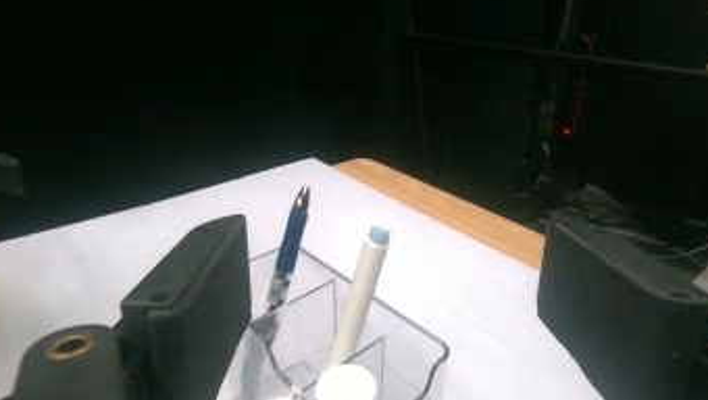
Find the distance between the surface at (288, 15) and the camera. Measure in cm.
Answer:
111 cm
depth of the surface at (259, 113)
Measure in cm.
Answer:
113 cm
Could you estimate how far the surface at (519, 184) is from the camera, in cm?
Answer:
186 cm
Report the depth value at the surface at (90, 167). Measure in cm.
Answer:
86 cm
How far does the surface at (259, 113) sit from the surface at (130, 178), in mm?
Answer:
348 mm
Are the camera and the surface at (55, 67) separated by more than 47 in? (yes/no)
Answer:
no
